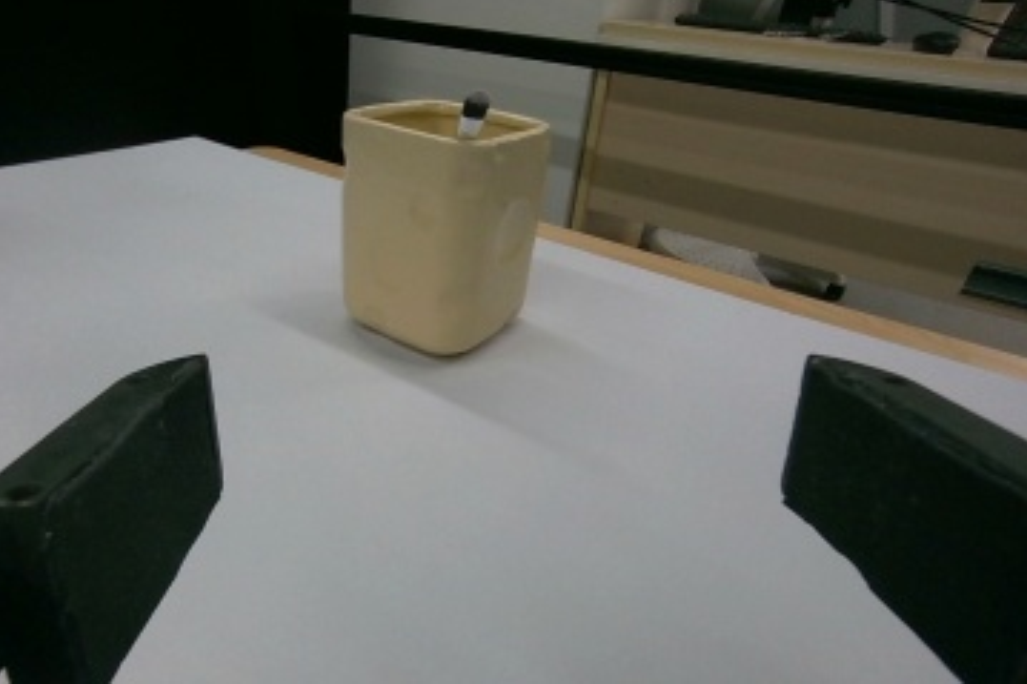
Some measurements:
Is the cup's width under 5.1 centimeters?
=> No
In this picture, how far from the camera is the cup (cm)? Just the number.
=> 26.7
